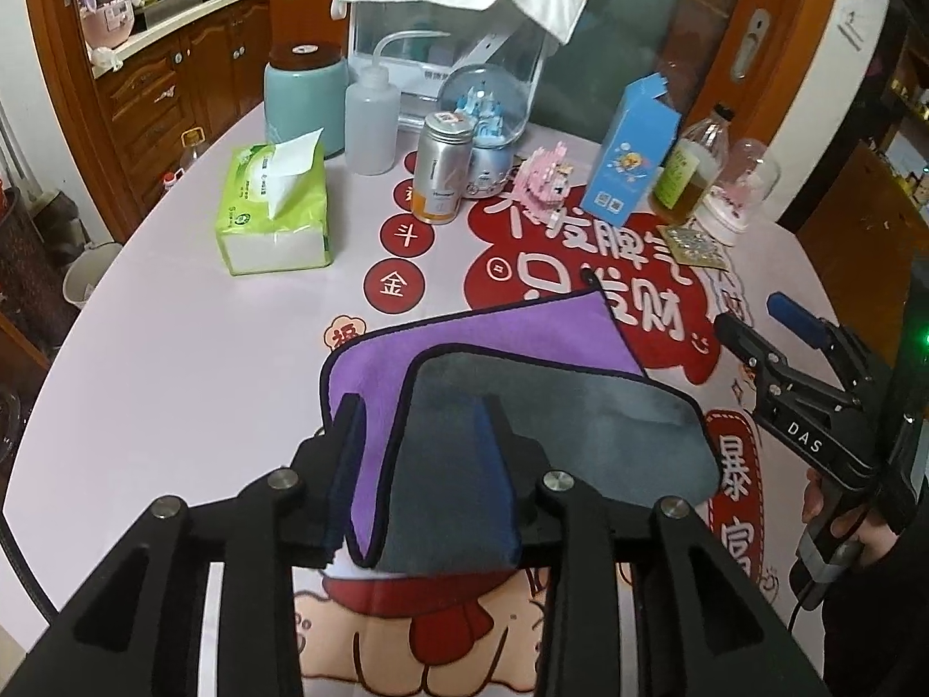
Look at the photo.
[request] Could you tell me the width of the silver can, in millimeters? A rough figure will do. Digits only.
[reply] 52
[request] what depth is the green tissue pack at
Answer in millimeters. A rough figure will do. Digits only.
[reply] 313
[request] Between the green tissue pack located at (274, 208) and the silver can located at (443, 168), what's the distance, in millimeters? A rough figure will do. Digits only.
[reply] 161
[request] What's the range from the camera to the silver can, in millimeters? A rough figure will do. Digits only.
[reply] 360
